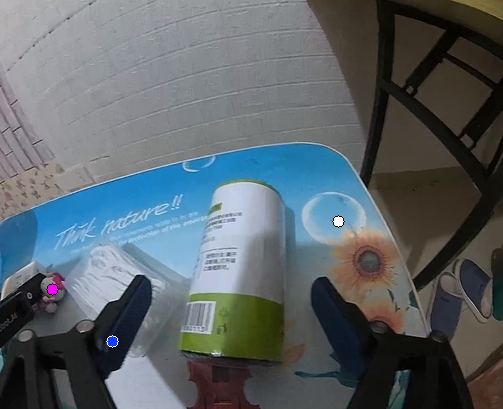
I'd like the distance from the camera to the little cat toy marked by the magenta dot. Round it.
0.13 metres
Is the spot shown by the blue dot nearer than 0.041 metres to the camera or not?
no
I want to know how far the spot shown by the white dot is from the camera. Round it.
0.16 metres
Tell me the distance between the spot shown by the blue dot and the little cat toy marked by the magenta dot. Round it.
0.13 metres
